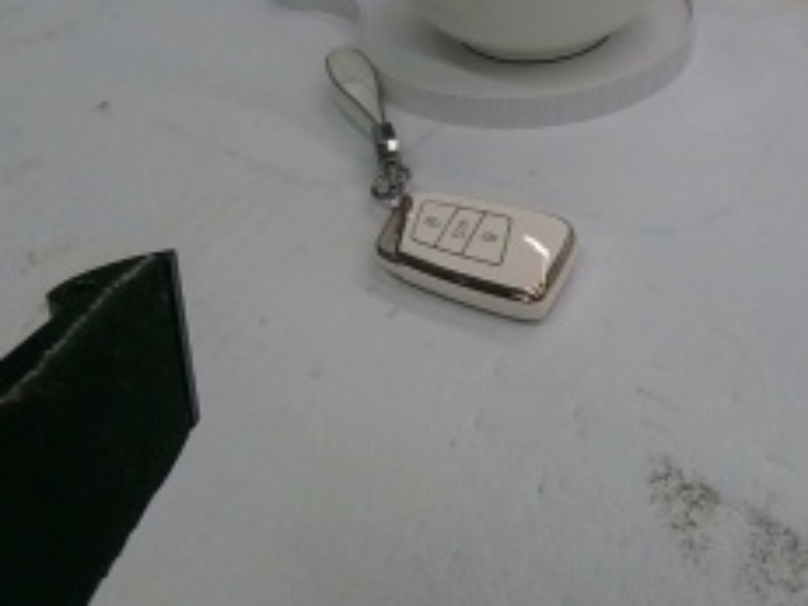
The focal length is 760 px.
Of the white base plate at (x=445, y=82) and the fob at (x=487, y=253), which sits deeper in the scene? -> the white base plate
How far does the white base plate at (x=445, y=82) sit from the fob at (x=487, y=253) in inches? -> ~4.7 inches
Give me the longest visible dimension of the fob at (x=487, y=253). [inches] -> ~2.6 inches
